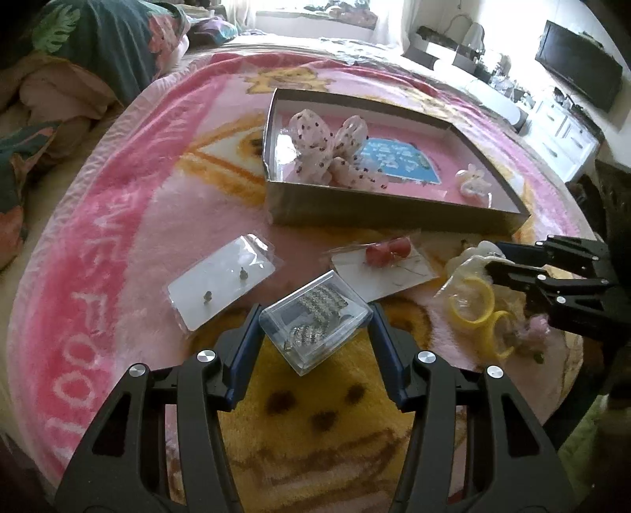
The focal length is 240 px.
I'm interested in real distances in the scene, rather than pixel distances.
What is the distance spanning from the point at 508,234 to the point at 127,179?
449mm

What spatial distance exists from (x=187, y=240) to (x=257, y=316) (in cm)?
9.7

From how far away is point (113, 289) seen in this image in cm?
13.0

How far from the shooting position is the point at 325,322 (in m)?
0.109

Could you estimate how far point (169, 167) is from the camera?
21.7 centimetres

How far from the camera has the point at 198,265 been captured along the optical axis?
14.3 centimetres

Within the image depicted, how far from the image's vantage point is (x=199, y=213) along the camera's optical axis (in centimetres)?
18.1

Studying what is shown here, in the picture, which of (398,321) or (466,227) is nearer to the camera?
(398,321)

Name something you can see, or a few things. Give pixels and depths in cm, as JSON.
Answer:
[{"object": "dotted bow", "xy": [331, 150], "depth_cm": 20.8}, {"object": "bag", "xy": [221, 282], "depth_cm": 13.5}, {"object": "small white clip", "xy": [473, 183], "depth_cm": 23.8}, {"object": "shallow cardboard box", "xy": [394, 215], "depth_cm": 18.1}]

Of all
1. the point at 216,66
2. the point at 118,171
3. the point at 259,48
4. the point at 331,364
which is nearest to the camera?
the point at 331,364

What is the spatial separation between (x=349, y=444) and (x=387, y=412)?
2.8 centimetres

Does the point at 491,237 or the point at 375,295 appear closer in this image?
the point at 375,295

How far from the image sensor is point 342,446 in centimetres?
9.6

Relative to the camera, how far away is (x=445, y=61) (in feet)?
4.951

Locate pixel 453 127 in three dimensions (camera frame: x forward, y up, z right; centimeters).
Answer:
(33.0, 21.3, 23.8)

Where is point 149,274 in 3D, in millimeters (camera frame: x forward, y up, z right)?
(142, -16, -117)

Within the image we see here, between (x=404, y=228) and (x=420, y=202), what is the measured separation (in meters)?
0.033

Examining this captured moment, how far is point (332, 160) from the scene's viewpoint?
204 mm
